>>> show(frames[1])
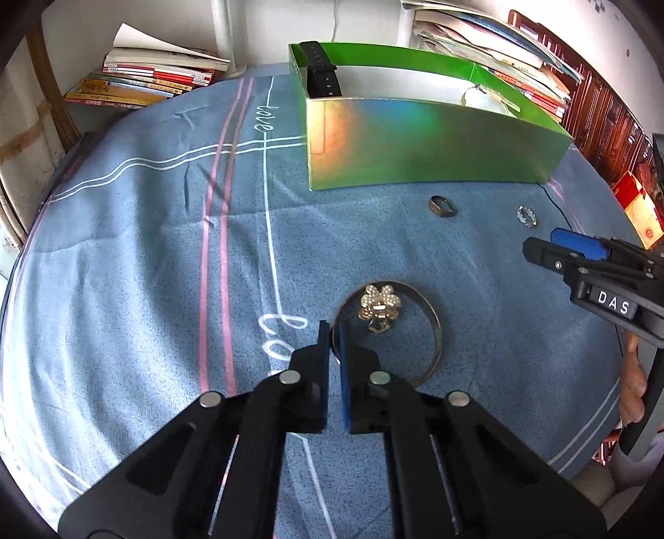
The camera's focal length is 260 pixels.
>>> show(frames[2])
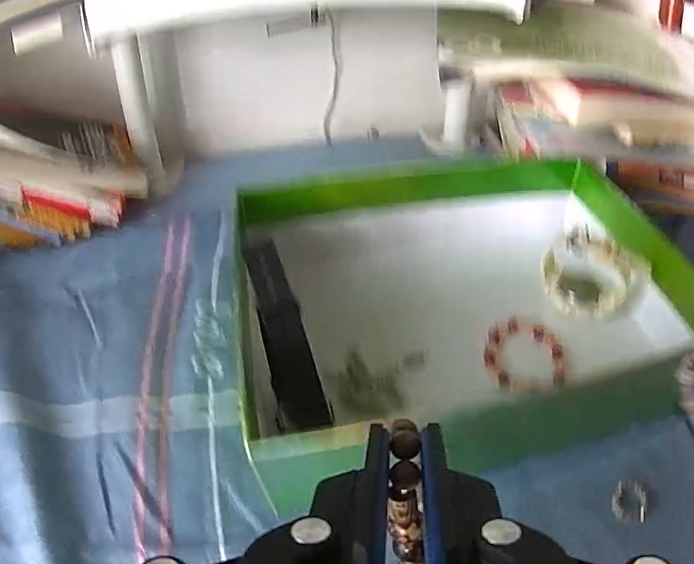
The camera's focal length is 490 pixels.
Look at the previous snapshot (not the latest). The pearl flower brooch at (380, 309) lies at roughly 12.6 cm from the camera.
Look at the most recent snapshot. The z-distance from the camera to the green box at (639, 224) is 29.8 cm.
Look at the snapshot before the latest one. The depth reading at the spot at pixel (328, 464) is 9.3 cm.
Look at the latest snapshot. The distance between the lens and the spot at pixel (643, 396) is 22.2 cm.
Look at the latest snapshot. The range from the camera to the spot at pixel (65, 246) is 40.6 cm.
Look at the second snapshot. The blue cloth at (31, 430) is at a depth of 26.2 cm.
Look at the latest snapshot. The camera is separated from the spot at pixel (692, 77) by 29.1 cm.
